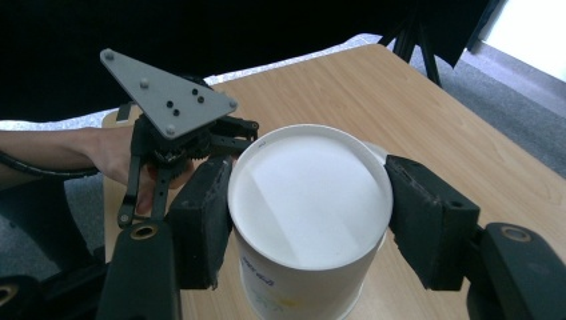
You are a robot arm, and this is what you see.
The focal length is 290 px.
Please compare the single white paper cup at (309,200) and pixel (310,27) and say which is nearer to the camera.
Looks like the single white paper cup at (309,200).
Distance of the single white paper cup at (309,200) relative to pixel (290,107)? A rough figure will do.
Somewhere around 449 millimeters.
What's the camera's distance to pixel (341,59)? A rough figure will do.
It's 620 millimeters away.
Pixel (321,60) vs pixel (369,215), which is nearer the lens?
Pixel (369,215) is in front.
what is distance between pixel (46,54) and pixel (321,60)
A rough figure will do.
Roughly 1024 millimeters in a straight line.
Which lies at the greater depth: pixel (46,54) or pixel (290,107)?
Pixel (46,54) is deeper.
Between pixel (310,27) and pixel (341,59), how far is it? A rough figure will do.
That's roughly 888 millimeters.
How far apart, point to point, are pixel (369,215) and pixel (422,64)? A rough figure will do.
Roughly 1873 millimeters in a straight line.
